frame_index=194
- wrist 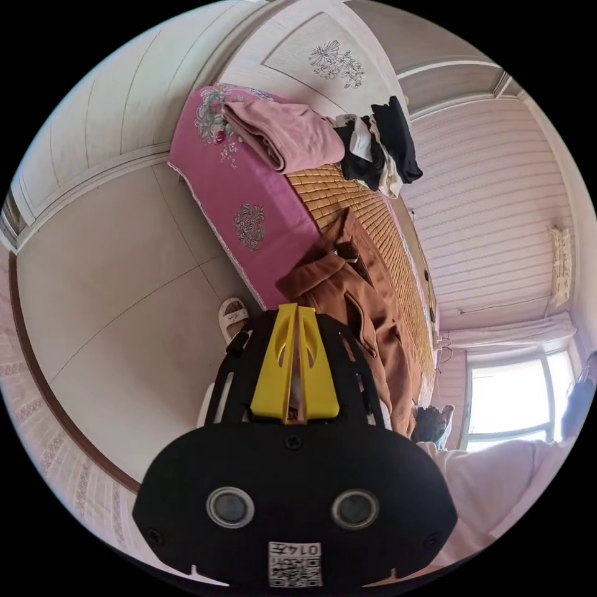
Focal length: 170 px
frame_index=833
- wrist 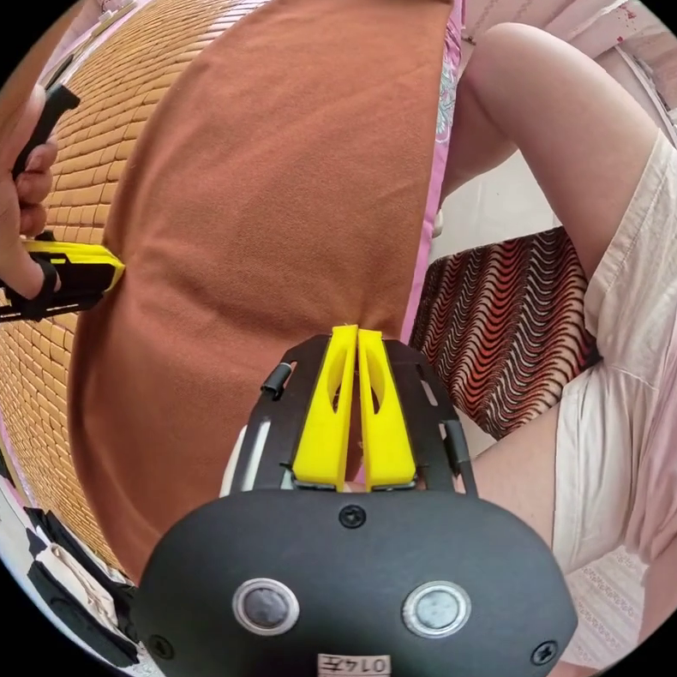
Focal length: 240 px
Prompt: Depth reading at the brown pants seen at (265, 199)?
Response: 5.8 in or so.

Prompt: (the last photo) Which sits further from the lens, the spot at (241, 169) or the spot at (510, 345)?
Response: The spot at (510, 345).

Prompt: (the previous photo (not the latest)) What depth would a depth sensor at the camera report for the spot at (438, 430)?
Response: I'd say 26.0 in.

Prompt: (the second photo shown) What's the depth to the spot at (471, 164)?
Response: 12.1 in or so.

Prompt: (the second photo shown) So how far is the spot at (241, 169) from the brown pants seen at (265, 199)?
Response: I'd say 1.3 in.

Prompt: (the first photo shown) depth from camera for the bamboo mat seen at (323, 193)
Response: About 16.9 in from the camera.

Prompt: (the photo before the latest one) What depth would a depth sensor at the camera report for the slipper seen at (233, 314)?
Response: That's 28.0 in.

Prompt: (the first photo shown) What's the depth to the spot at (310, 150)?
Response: About 13.7 in from the camera.

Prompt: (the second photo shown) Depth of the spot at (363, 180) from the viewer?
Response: Looks like 5.7 in.

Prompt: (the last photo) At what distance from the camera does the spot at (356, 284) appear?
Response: Depth: 6.3 in.

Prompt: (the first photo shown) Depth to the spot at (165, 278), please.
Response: Close to 22.6 in.

